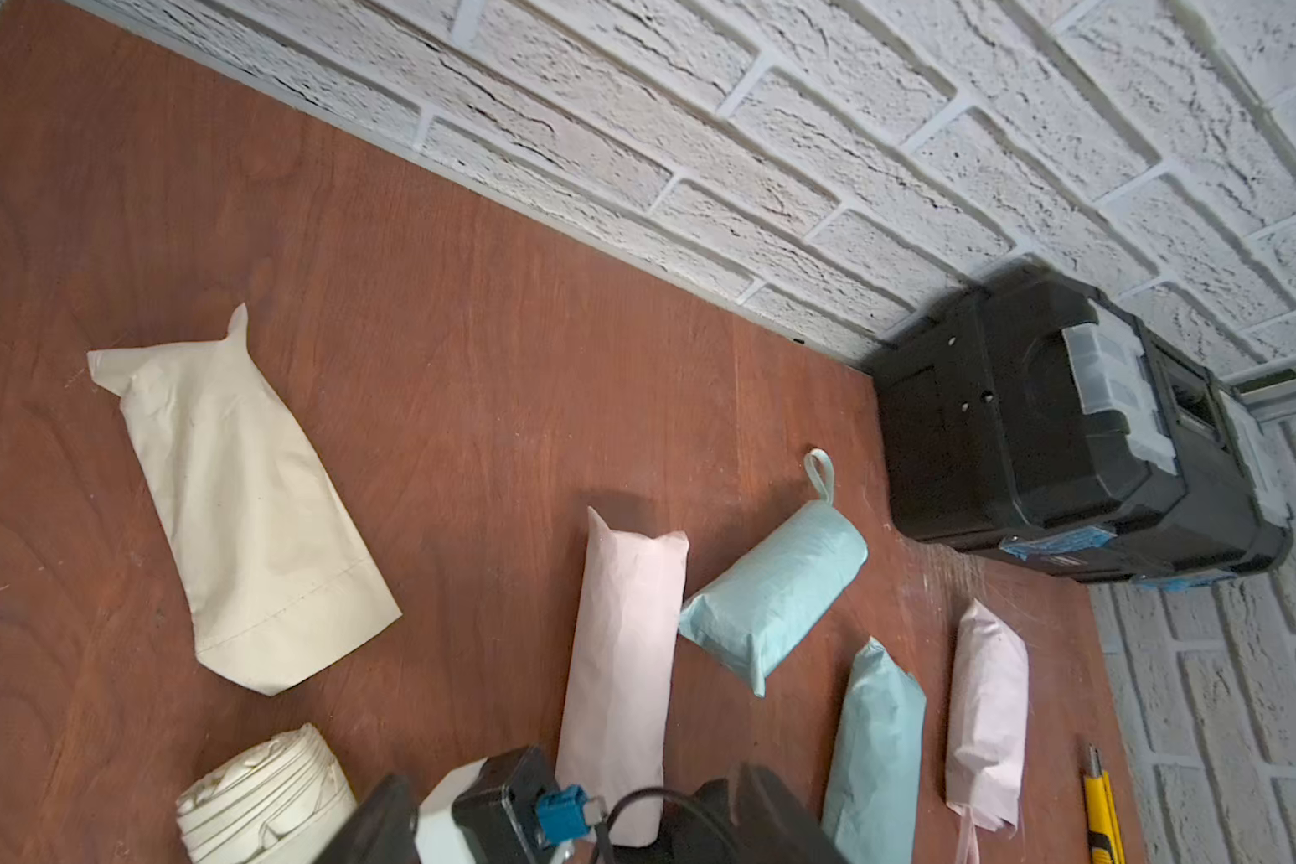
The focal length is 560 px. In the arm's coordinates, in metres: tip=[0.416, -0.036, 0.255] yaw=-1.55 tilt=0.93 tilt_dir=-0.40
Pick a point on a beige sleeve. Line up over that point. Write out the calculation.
Beige sleeve: at (250, 517)
Where the gripper would land: (362, 722)
Gap right in the picture ≈ -0.065 m
Gap up in the picture ≈ 0.086 m
Picture right, in the arm's axes = (cos(yaw), sin(yaw)) = (cos(-1.55), sin(-1.55)) = (0.021, -1.000)
Picture up, in the arm's axes = (-sin(yaw), cos(yaw)) = (1.000, 0.021)
Move = gap right × picture right + gap up × picture up = -0.065 × (0.021, -1.000) + 0.086 × (1.000, 0.021) = (0.085, 0.067) m
New position = tip + move = (0.416, -0.036) + (0.085, 0.067) = (0.501, 0.031) m
Distance to move = √(0.085² + 0.067²) = 0.108 m
Lined up already (within 0.02 m)? 0.108 ≥ 0.02, so no
